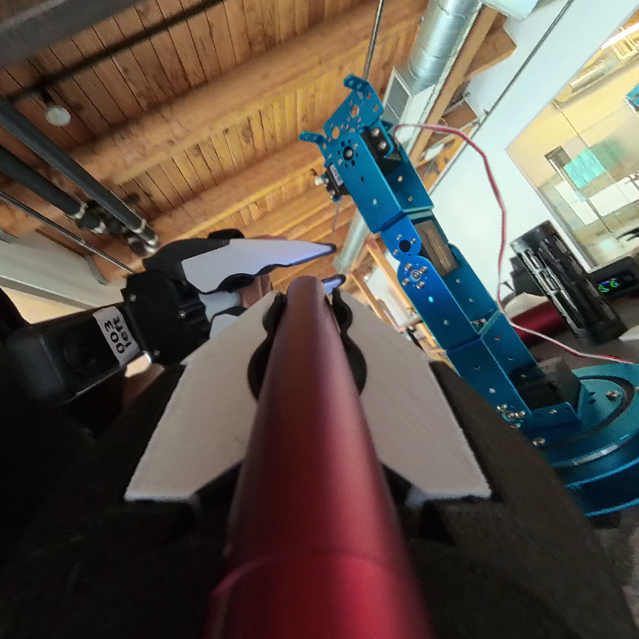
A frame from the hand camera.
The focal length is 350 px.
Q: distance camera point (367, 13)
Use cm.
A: roughly 275.1 cm
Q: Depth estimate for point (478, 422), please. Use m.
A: roughly 0.077 m
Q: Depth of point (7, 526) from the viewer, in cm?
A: roughly 19.0 cm
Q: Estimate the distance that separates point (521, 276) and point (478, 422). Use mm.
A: roughly 3899 mm
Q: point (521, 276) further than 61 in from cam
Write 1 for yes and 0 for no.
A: 1
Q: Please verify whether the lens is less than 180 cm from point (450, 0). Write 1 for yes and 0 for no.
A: 0
